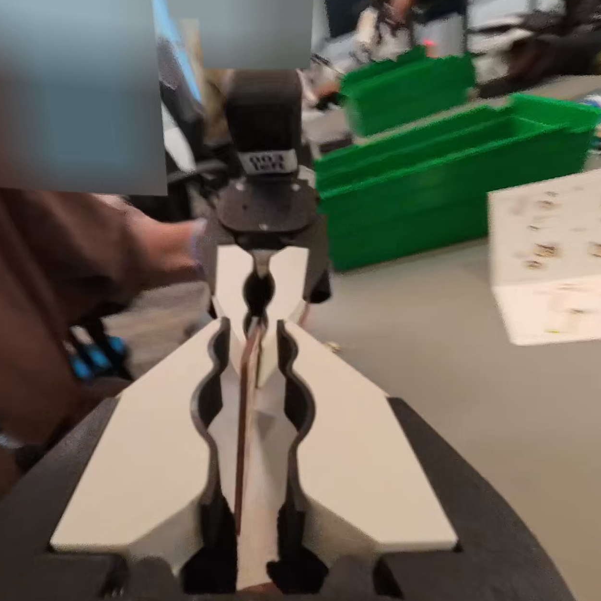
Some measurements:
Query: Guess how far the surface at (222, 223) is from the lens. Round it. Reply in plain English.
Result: The depth is 0.28 meters.
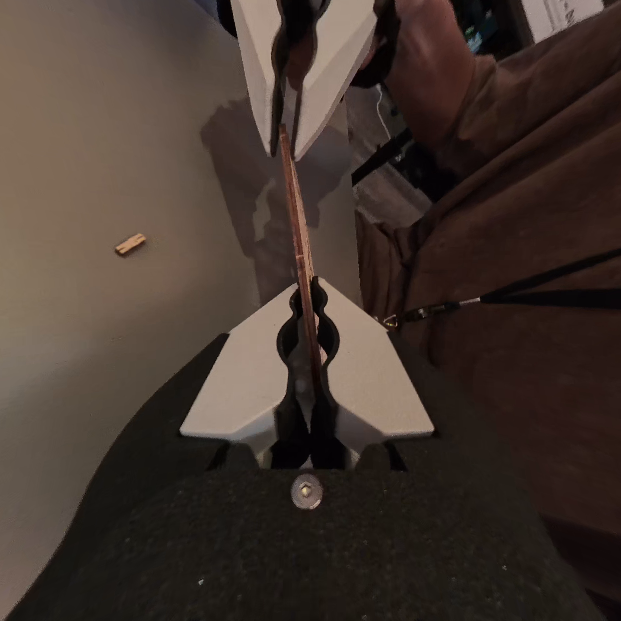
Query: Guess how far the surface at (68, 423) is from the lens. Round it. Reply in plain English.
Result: The depth is 0.11 meters.
